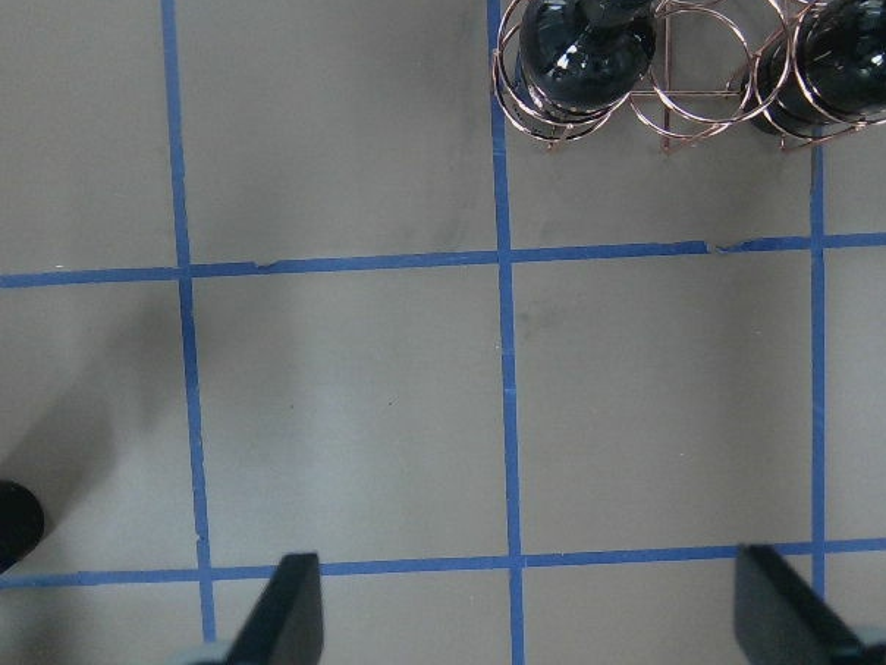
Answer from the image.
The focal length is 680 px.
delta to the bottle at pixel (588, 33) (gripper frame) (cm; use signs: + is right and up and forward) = 4.2, 17.4, 17.4
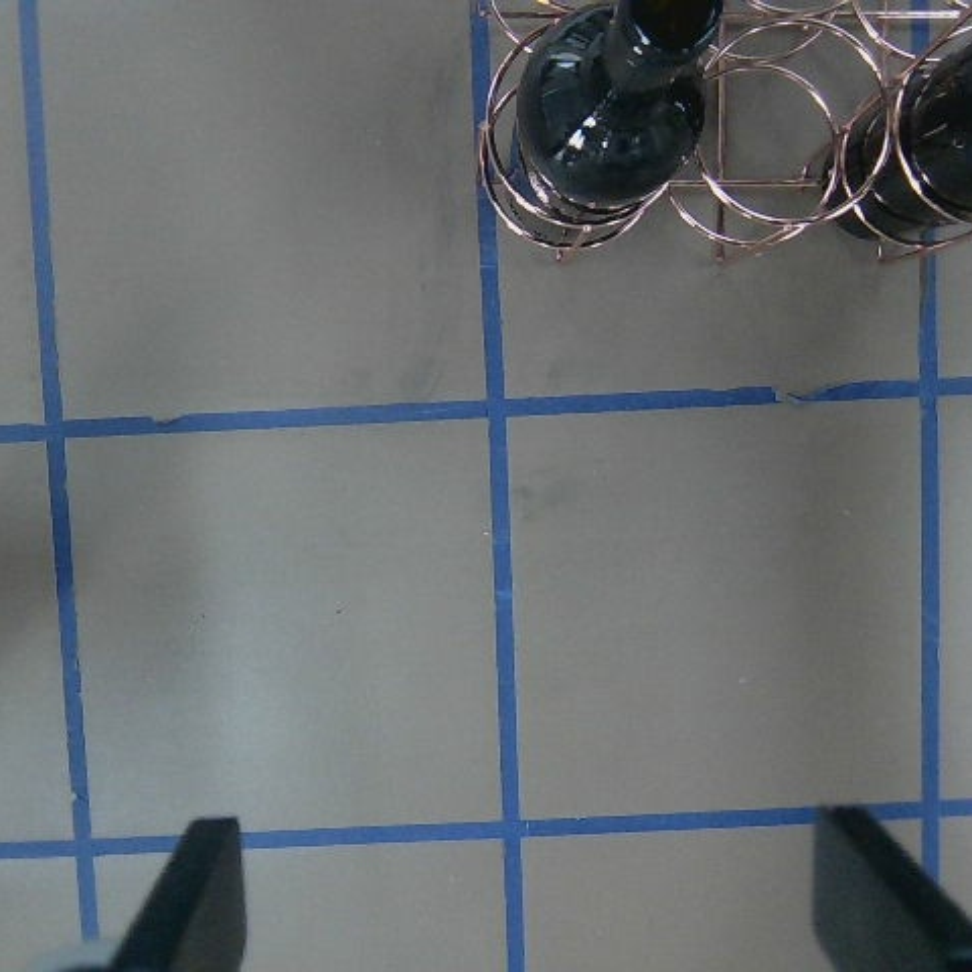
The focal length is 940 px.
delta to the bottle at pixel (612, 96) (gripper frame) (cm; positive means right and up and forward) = 4.2, 17.5, 17.2
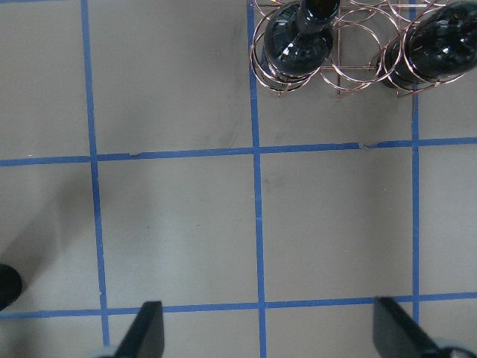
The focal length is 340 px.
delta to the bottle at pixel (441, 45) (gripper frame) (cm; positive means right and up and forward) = 18.9, 17.5, 20.0
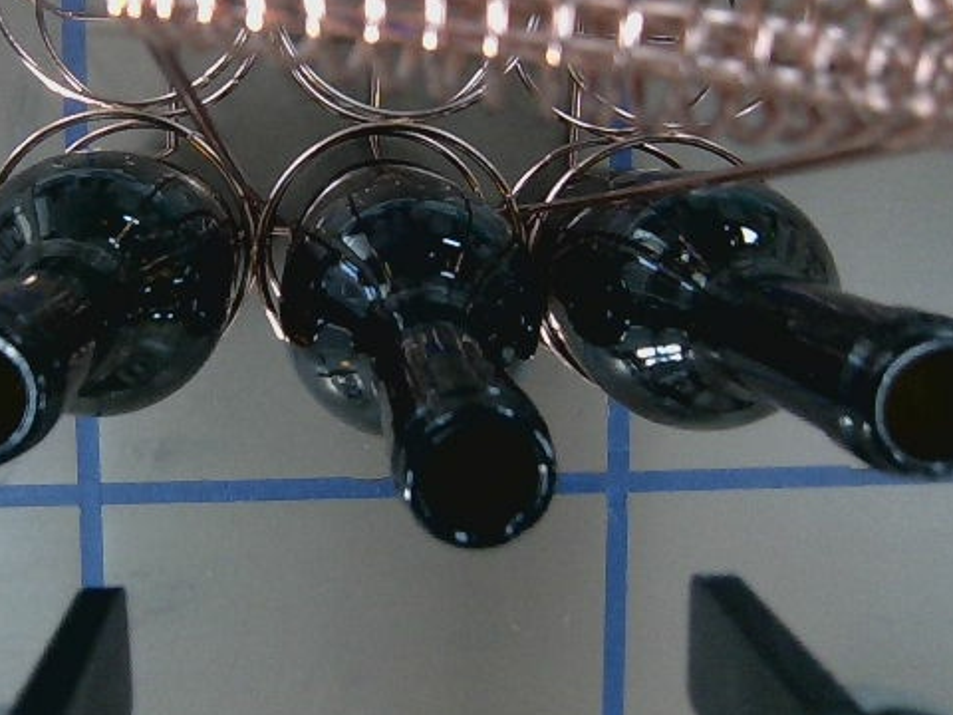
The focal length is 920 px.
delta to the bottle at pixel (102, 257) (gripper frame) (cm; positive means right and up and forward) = -6.4, 5.6, 5.0
